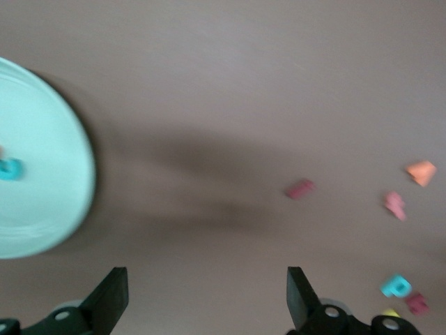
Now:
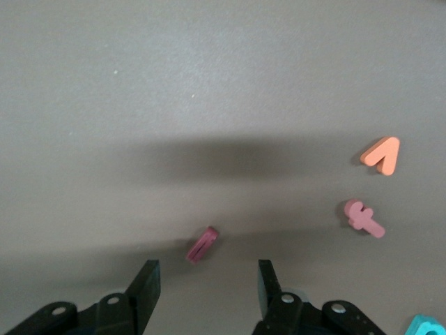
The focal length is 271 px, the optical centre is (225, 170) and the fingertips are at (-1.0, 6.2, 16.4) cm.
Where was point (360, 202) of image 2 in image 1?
[398, 194]
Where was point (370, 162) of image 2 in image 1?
[411, 173]
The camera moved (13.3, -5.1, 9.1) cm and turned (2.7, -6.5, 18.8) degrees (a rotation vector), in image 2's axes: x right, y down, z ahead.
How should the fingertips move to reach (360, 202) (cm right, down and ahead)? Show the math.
Same point in image 1: (398, 194)
Lens distortion: small
Corrected for the turn = (398, 194) rotated by (-2.7, 6.5, -18.8) degrees = (445, 142)
Parallax in x = 445 - 360 = 85 px
Pixels from centre = 445 - 225 = 220 px
Depth = (focal length · move right - pixels from centre · move ahead) / parallax = (271 · 13.3 - 220 · 9.1) / 85 = (3604.3 - 2002) / 85 = 1602.3 / 85 = 18.9 cm
Right of the camera = (x - centre x) · depth / focal length = (360 - 225) · 18.9 / 271 = 9.4 cm
Down from the camera = (y - centre y) · depth / focal length = (202 - 170) · 18.9 / 271 = 2.2 cm
From the fingertips = (right, down, depth) - fingertips = (9.4, 2.2, 18.9) - (-1.0, 6.2, 16.4) = (10.4, -4.0, 2.5) cm
Between the fingers? no
